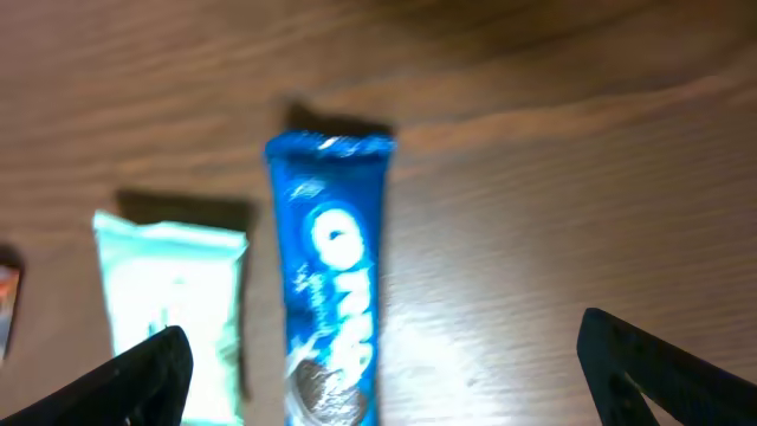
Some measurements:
**Tell me where the blue Oreo pack is, measured from the fingertips: x, y, z in m, camera axes x right, y down, z forward.**
[-0.022, -0.055, 0.087]

